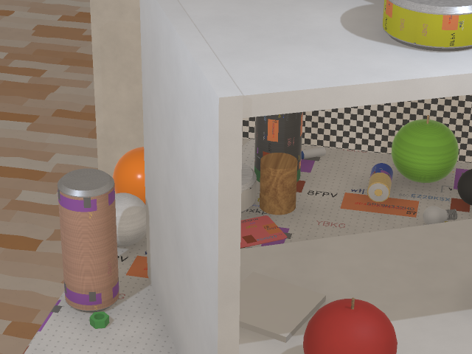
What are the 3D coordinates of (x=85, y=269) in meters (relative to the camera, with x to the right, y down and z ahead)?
(-0.142, 0.088, 1.085)

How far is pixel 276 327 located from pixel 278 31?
11.67 inches

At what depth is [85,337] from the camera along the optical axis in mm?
1076

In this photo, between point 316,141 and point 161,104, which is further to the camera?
point 316,141

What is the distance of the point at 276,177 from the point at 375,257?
0.512 ft

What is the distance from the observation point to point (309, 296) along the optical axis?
1.099m

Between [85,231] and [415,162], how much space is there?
1.430 ft

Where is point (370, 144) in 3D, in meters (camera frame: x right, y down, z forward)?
(0.200, -0.048, 1.699)

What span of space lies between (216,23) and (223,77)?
112 mm

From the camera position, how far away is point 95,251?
3.535 feet

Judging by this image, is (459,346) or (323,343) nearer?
(323,343)

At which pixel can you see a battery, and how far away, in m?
[313, 153], 1.410 m

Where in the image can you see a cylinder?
(278, 183)

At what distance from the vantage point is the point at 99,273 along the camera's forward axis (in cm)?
109.0

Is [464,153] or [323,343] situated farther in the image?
[464,153]

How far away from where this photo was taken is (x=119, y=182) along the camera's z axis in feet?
4.128

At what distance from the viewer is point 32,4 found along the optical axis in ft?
14.653

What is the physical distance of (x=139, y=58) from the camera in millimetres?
2274

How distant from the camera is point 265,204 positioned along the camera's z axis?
128.8cm
